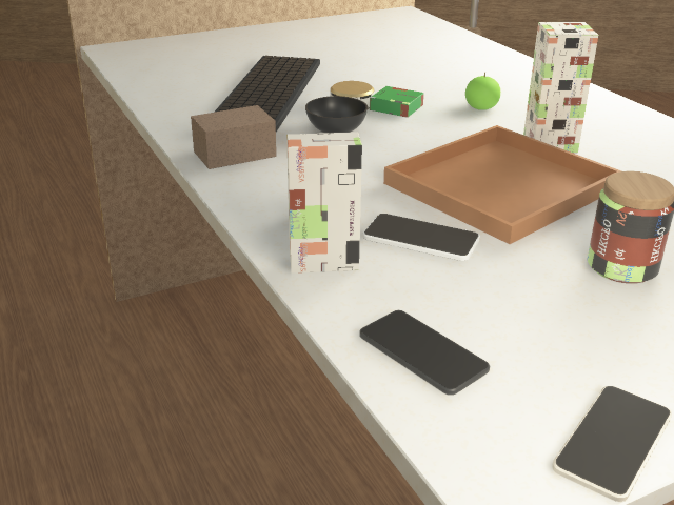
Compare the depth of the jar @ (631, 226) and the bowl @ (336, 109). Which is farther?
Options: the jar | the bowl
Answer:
the bowl
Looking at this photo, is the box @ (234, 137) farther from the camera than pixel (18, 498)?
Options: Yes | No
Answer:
No
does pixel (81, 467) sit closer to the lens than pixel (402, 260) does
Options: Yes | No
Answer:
No
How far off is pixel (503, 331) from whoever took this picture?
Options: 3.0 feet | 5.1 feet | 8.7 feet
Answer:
3.0 feet
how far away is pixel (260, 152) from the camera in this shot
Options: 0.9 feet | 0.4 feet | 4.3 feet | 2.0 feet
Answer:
4.3 feet
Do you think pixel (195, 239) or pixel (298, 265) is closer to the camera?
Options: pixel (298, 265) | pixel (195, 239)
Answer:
pixel (298, 265)
